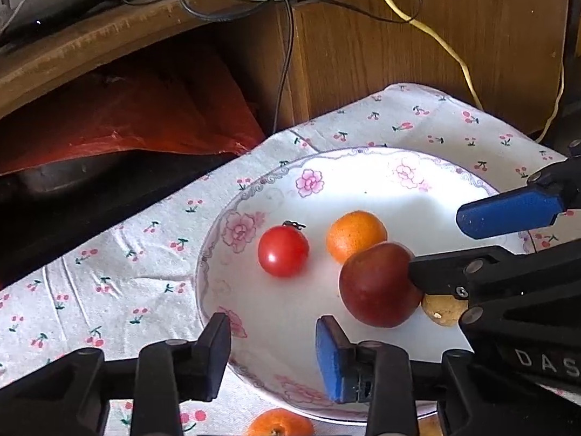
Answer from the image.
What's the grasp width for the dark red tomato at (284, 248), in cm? 2.7 cm wide.
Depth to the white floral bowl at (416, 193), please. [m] Its depth is about 0.245 m.
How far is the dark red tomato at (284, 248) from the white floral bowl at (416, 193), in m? I'd say 0.097 m.
